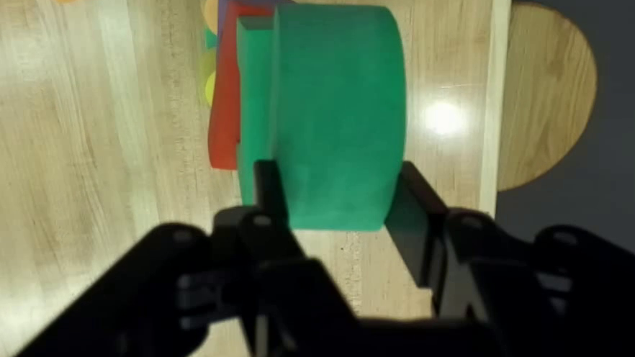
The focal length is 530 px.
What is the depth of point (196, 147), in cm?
53.8
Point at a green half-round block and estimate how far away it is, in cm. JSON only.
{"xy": [339, 96], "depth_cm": 15.8}
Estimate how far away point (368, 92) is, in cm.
15.8
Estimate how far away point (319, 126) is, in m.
0.16
